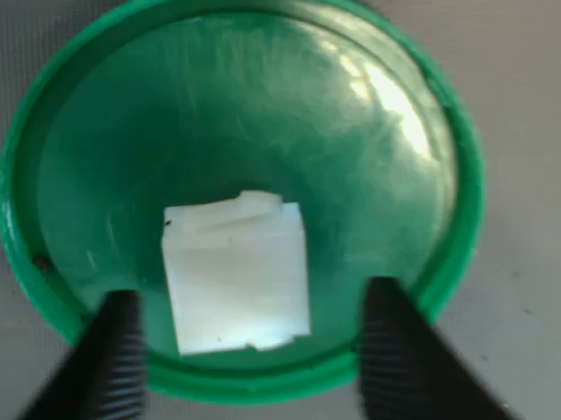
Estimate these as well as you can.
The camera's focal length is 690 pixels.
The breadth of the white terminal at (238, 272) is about 0.026 meters.
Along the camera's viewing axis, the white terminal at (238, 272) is 0.126 meters out.
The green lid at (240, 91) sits 0.121 meters from the camera.
